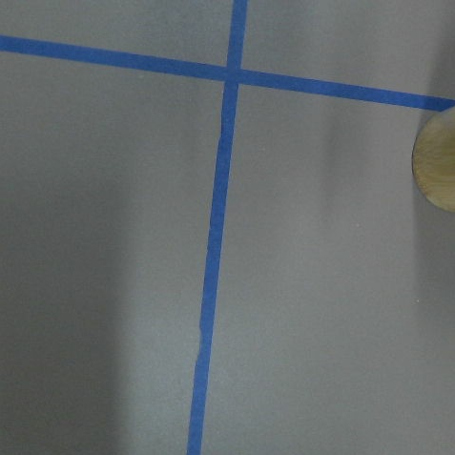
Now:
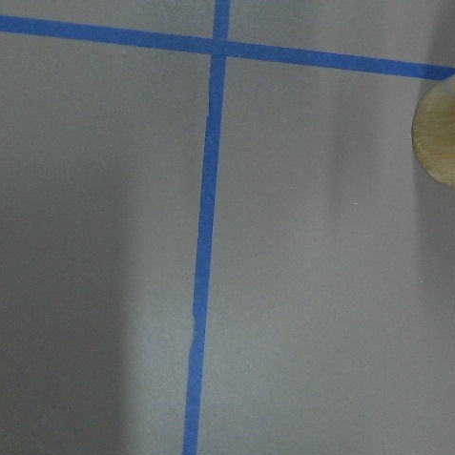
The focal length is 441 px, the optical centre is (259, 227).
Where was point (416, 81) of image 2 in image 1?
[416, 112]
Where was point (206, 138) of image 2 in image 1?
[217, 160]
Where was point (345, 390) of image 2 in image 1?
[344, 404]
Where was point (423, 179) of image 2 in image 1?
[422, 204]
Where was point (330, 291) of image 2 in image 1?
[331, 308]
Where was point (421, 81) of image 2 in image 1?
[421, 112]
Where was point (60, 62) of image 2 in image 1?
[81, 84]
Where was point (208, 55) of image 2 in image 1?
[222, 82]
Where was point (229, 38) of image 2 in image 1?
[242, 67]
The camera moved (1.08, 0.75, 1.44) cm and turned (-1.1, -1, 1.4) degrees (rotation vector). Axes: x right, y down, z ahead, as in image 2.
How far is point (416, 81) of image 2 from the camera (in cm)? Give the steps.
In image 1: (416, 112)
Lens distortion: small
Corrected for the turn = (416, 112) rotated by (1.1, 1, -1.4) degrees = (423, 98)
Shift in y = 98 - 81 = 17 px
Pixels from centre = 98 - 227 = -129 px
Depth = (focal length * move down - pixels from centre * move ahead) / shift = (441 * 0.75 - (-129) * 1.44) / 17 = (330.75 - (-185.76)) / 17 = 516.51 / 17 = 30.4 cm
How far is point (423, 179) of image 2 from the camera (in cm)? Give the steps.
In image 1: (422, 204)
Lens distortion: small
Corrected for the turn = (422, 204) rotated by (1.1, 1, -1.4) degrees = (430, 191)
Shift in y = 191 - 179 = 12 px
Pixels from centre = 191 - 227 = -36 px
Depth = (focal length * move down - pixels from centre * move ahead) / shift = (441 * 0.75 - (-36) * 1.44) / 12 = (330.75 - (-51.84)) / 12 = 382.59 / 12 = 31.9 cm
